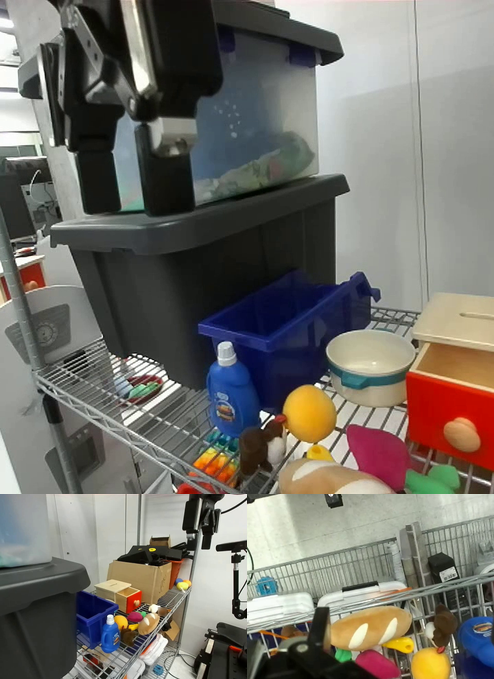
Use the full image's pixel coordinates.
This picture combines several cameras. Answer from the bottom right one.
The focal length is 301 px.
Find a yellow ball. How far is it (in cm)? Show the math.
Pixel: (431, 665)
Edge pixels: (411, 664), (450, 665)
Size in the image = √((450 - 411)² + (665 - 664)²) = 39 px
Real size ≈ 6.4 cm
Depth = focal length · real size / size in the image = 301 · 6.4 / 39 = 49.4 cm
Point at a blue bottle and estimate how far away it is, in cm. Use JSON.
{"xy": [479, 641], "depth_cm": 45.6}
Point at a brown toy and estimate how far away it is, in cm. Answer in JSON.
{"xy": [445, 624], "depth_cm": 47.8}
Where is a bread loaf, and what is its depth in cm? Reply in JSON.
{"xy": [371, 628], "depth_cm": 46.3}
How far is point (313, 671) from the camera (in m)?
0.103
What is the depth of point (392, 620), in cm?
46.6
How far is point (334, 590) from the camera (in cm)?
118.7
